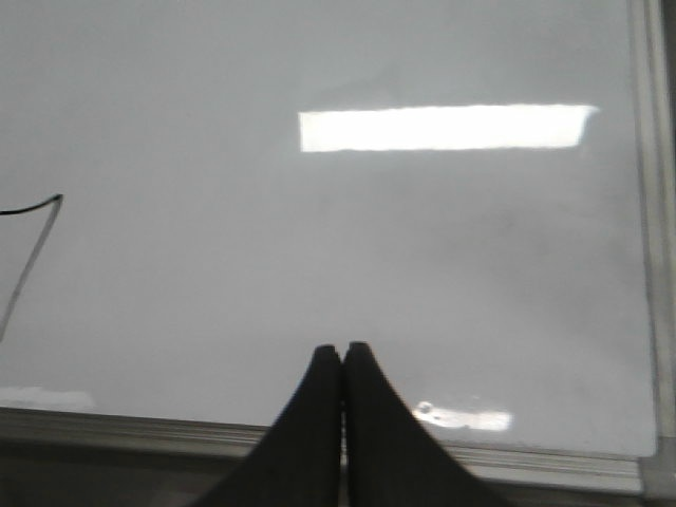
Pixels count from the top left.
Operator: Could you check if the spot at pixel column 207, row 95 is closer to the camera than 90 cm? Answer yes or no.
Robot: yes
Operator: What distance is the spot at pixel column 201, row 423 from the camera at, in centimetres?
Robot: approx. 30.3 cm
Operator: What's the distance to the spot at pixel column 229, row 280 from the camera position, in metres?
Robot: approx. 0.326 m
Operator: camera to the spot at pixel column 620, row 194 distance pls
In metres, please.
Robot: approx. 0.314 m
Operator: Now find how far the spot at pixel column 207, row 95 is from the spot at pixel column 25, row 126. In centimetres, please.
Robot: approx. 13.3 cm
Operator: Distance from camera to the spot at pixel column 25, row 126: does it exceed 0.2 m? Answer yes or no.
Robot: yes
